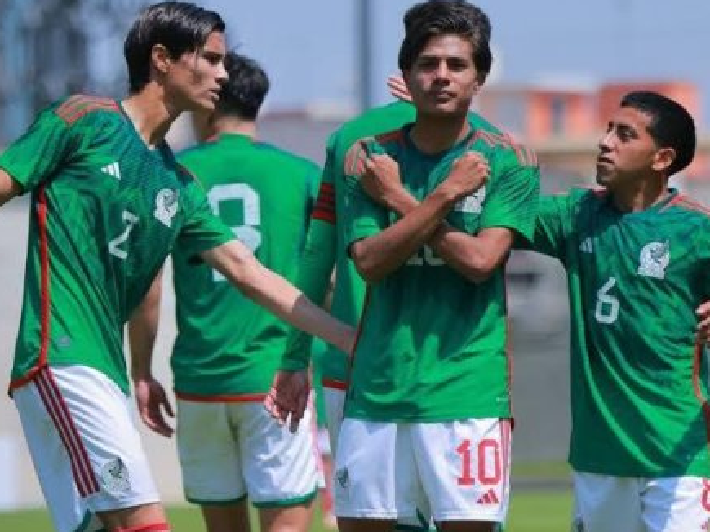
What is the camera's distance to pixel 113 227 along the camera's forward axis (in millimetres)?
15011

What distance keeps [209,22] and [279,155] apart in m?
4.33

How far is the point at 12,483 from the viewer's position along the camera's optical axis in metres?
42.0

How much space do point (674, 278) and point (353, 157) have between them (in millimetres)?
1217

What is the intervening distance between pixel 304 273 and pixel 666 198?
4.53 ft

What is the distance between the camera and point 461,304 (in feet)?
48.3

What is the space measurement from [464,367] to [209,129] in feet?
18.6

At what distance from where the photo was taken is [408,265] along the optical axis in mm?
14759

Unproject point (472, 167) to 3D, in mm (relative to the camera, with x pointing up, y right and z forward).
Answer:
(310, 369, 14245)

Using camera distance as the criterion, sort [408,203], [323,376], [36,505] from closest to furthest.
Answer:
[408,203] → [323,376] → [36,505]

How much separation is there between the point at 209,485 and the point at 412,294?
16.7ft

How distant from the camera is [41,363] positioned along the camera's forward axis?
14.7 metres

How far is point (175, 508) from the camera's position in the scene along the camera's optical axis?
40.6 meters

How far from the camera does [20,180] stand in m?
14.6

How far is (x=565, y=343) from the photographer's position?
61.8 metres

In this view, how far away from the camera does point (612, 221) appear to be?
1556 cm

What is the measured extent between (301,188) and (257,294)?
3685 mm

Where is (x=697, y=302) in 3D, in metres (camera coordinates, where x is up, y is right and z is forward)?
(-0.13, 1.17, 15.50)

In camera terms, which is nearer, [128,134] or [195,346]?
[128,134]

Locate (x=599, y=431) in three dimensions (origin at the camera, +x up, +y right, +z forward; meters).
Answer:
(-0.56, 0.83, 15.37)

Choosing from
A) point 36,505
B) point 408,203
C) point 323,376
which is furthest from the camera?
point 36,505

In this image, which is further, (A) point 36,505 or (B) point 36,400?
(A) point 36,505
